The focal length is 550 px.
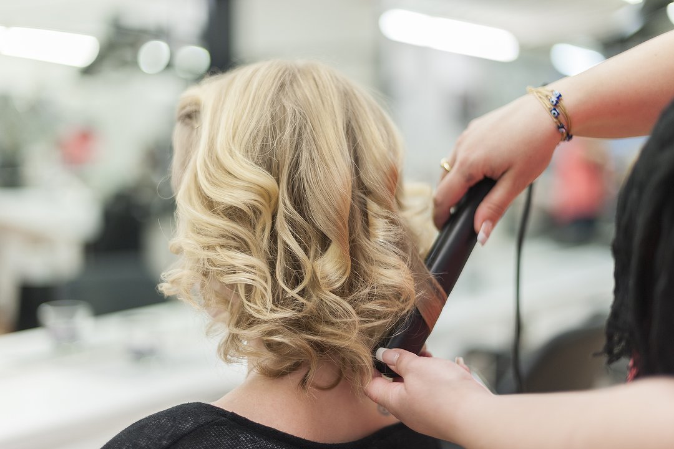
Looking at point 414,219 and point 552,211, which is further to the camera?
point 552,211

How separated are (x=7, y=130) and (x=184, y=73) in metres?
0.68

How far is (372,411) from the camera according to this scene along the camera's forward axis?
778mm

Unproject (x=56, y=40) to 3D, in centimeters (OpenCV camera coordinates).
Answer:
(-82, -54, 160)

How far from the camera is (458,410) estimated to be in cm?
47

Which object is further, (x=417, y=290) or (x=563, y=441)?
(x=417, y=290)

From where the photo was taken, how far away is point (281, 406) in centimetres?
71

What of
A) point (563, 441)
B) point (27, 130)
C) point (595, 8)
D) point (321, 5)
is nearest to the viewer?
point (563, 441)

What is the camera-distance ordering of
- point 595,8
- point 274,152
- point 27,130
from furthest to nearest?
point 595,8
point 27,130
point 274,152

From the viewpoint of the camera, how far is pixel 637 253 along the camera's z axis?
0.39 meters

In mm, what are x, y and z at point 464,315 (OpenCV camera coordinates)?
(574, 411, 2455)

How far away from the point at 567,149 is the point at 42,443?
10.5 ft

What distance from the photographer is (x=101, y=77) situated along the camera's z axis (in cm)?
174

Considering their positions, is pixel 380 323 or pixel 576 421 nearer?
pixel 576 421

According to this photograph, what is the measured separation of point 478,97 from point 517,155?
2.61 m

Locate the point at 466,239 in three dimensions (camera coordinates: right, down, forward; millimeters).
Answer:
(171, 19, 720)

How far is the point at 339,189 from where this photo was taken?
2.26ft

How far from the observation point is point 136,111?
73.7 inches

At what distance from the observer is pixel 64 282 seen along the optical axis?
5.67 feet

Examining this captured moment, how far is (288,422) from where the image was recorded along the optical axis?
706 mm

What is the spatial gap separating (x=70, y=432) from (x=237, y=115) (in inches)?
37.9

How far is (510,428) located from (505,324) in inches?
96.2

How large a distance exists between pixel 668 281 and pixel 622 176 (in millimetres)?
3758
